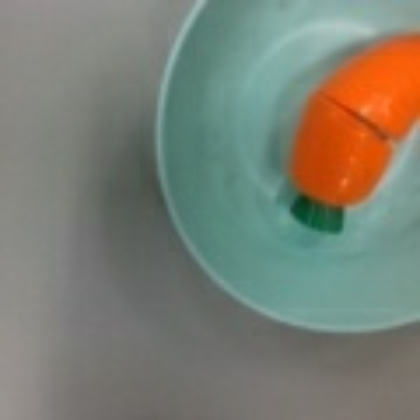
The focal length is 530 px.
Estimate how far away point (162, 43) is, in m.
0.207
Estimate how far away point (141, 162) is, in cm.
21.6
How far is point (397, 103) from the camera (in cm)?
17.6
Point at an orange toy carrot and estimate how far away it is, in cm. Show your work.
Position in the image: (344, 145)
Endpoints: (309, 99), (391, 147)
Apparent size = sqrt((391 - 309)**2 + (147 - 99)**2) = 95 px
Real size ~ 3.2 cm
Depth = focal length * real size / apparent size = 530 * 3.2 / 95 = 17.9 cm
